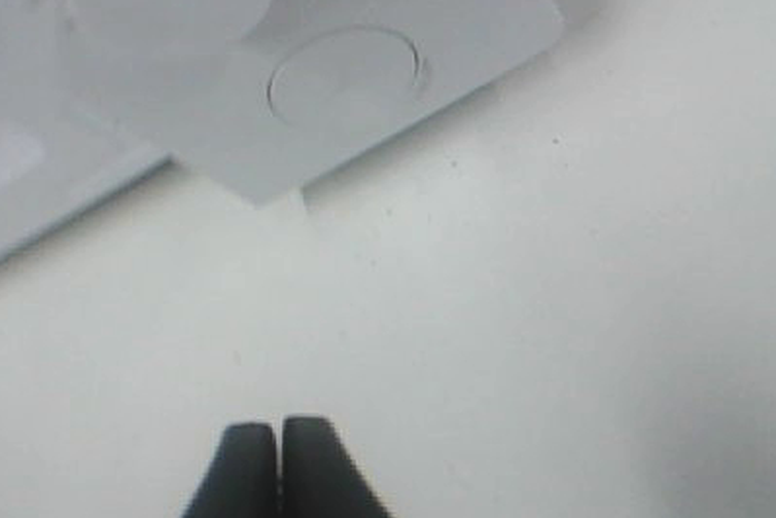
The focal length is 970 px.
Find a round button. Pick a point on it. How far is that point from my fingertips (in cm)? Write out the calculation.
Where the fingertips would meet: at (258, 491), depth ≈ 12.0 cm
Round button: at (347, 74), depth ≈ 22.5 cm
Forward = object depth - fingertip depth = 22.5 - 12.0 = 10.5 cm
Right of the fingertips ≈ 2.1 cm
Down from the fingertips ≈ -6.9 cm
Straight-line distance = √(forward² + right² + down²) = √(10.5² + 2.1² + (-6.9)²) = 12.7 cm
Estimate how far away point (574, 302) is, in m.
0.224
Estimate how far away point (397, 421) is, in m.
0.235
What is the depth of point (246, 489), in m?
0.101
